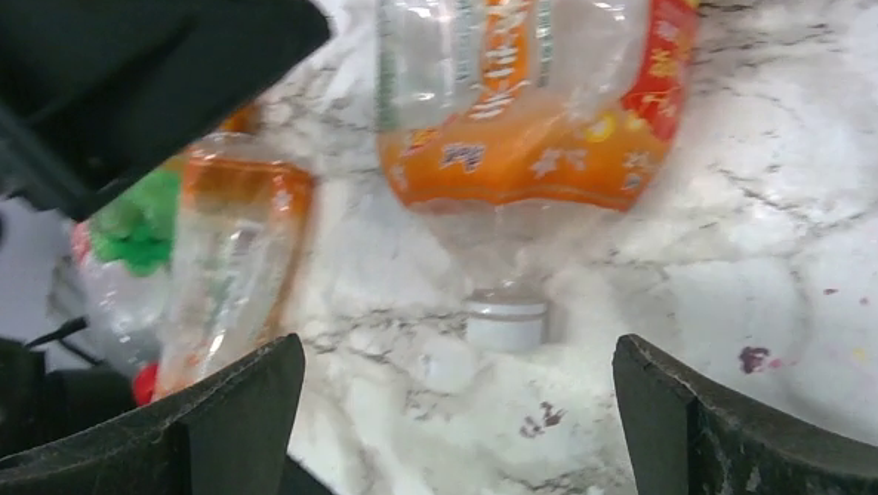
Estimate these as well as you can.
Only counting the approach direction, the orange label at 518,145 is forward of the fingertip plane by 7cm.
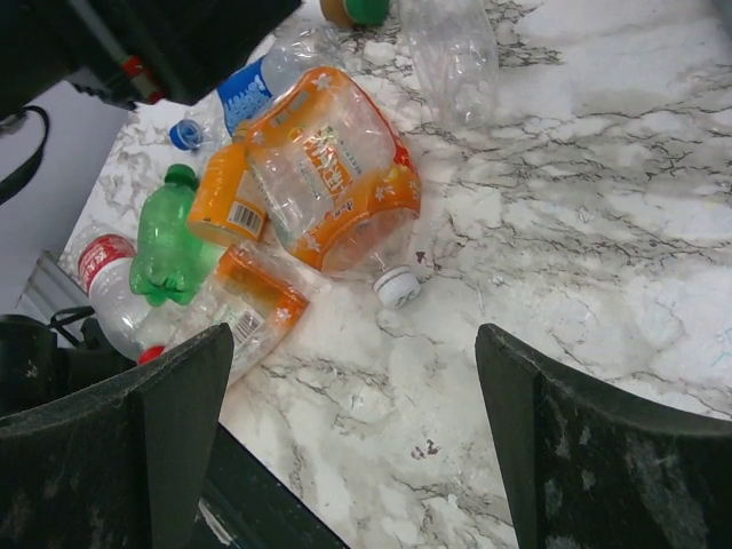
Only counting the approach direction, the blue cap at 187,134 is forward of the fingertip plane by 36cm.
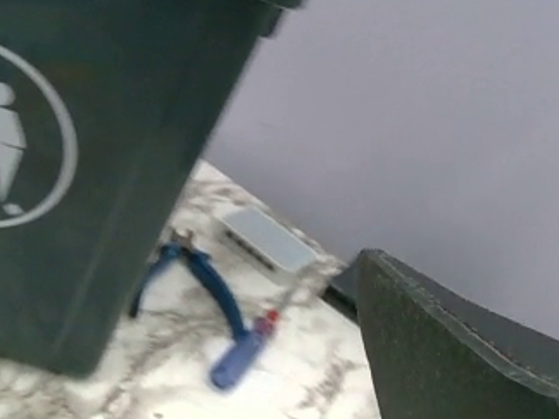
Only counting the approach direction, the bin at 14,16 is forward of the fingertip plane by 22cm.
